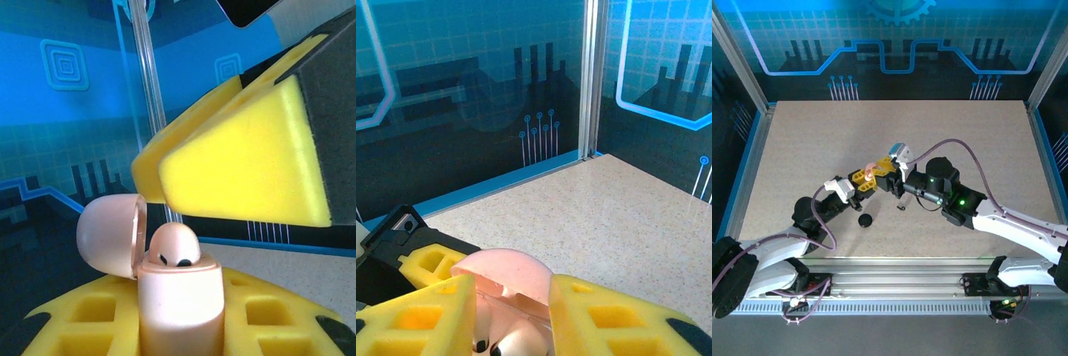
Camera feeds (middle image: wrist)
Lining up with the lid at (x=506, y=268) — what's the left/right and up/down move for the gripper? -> Left by 2 millimeters; up by 0 millimeters.
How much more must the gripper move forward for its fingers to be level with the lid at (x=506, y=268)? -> 9 millimeters.
